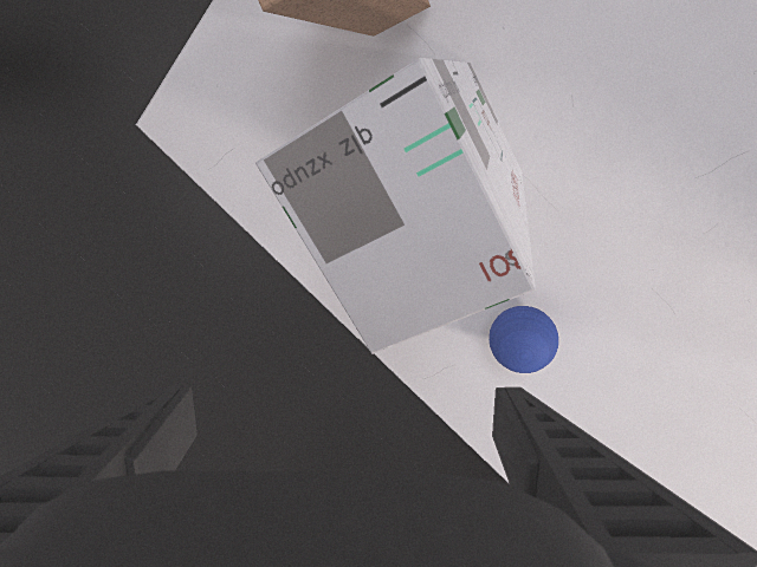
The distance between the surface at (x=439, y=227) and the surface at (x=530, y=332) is 18.9 centimeters.
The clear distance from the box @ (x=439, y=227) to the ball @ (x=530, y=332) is 7.5 centimeters.
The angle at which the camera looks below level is 63 deg.
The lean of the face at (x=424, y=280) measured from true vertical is 90 deg.
